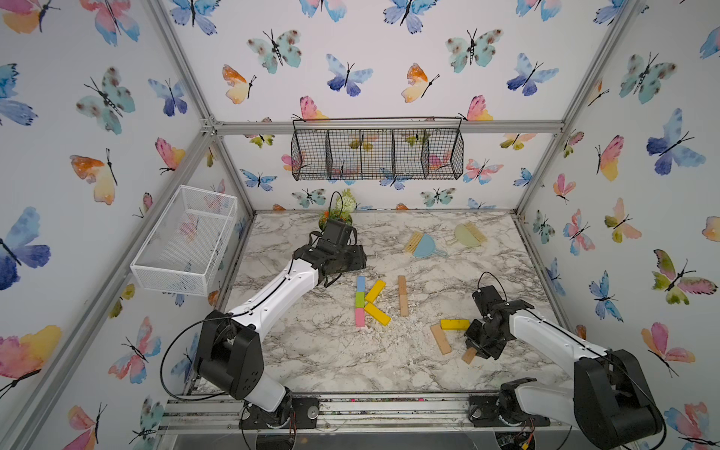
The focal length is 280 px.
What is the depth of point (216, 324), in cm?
43.9
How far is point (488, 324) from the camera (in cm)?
72.3
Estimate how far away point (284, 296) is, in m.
0.510
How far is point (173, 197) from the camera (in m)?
0.715
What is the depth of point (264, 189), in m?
1.188
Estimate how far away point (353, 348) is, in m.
0.866
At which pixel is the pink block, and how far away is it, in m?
(359, 314), 0.931 m
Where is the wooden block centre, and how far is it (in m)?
(443, 344), 0.867 m
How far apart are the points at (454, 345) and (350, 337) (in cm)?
32.4
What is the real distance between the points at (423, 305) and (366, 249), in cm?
30.9
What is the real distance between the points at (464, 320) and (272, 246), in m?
0.758
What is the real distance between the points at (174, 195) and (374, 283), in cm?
64.5
